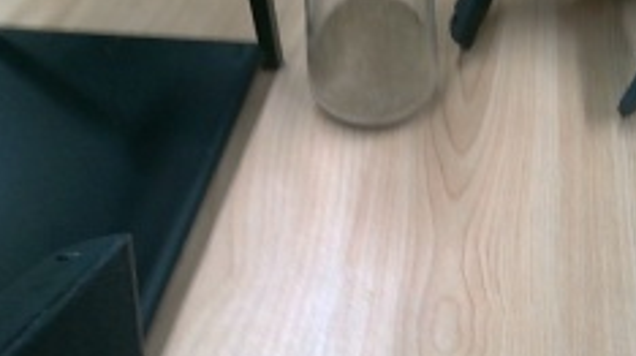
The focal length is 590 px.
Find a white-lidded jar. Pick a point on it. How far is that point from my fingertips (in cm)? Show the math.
Where the fingertips would meet: pixel (387, 262), depth ≈ 11.4 cm
White-lidded jar: pixel (371, 25), depth ≈ 24.8 cm
Ahead = object depth − fingertip depth = 24.8 − 11.4 = 13.4 cm
Right of the fingertips ≈ 0.5 cm
Down from the fingertips ≈ -9.1 cm
Total distance = √(ahead² + right² + down²) = √(13.4² + 0.5² + (-9.1)²) = 16.2 cm
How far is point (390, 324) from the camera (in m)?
0.226
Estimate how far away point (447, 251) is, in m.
0.243
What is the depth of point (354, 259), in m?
0.244
